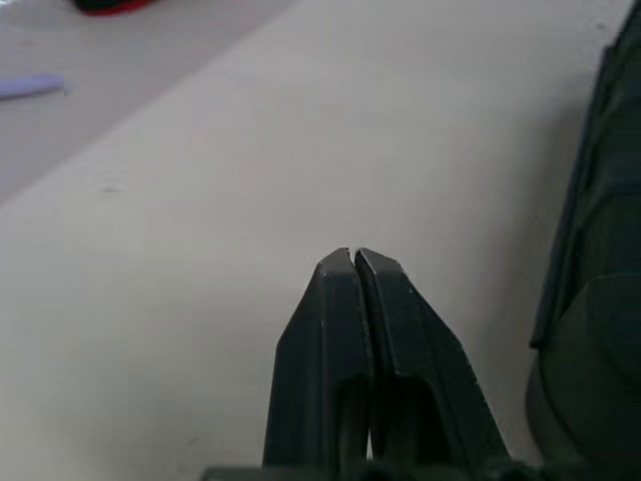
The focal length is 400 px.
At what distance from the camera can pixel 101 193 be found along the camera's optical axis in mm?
209

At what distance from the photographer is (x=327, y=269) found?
7.8 centimetres

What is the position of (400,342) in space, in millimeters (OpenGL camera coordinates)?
(13, -15, -63)

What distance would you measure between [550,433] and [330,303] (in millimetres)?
75

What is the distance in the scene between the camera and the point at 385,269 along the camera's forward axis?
3.03 inches

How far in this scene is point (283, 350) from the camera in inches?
2.58

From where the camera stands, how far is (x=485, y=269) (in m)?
0.15

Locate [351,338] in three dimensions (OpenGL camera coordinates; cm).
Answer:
(0.5, -1.5, -6.3)

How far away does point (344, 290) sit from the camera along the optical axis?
2.83 inches

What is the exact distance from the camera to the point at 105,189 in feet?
0.69

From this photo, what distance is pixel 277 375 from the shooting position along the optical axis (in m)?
0.06

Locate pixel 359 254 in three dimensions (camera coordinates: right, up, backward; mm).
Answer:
(9, -2, -87)

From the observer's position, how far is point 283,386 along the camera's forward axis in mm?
60
